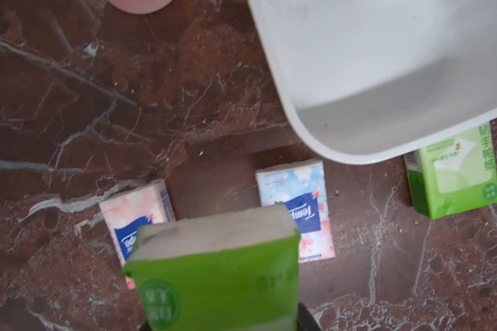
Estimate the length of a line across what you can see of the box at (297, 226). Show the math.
True span ~ 7.4 cm
Endpoints: (288, 164), (303, 262)
Span in pixels = sqrt((303 - 288)**2 + (262 - 164)**2) = 99 px
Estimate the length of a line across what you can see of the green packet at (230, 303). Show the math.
True span ~ 4.2 cm
Endpoints: (141, 303), (297, 303)
Span in pixels = 297 - 141 = 156 px
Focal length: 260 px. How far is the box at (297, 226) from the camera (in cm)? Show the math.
Distance = focal length * true span / span in pixels = 260 * 7.4 / 99 = 19.4 cm
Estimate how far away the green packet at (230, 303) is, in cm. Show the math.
Distance = focal length * true span / span in pixels = 260 * 4.2 / 156 = 7.0 cm
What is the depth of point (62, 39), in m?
0.22
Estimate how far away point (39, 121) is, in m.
0.23
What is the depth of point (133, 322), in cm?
24.9
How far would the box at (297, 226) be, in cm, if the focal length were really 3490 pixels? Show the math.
Distance = focal length * true span / span in pixels = 3490 * 7.4 / 99 = 260.9 cm
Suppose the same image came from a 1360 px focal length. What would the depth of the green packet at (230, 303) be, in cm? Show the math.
Distance = focal length * true span / span in pixels = 1360 * 4.2 / 156 = 36.6 cm
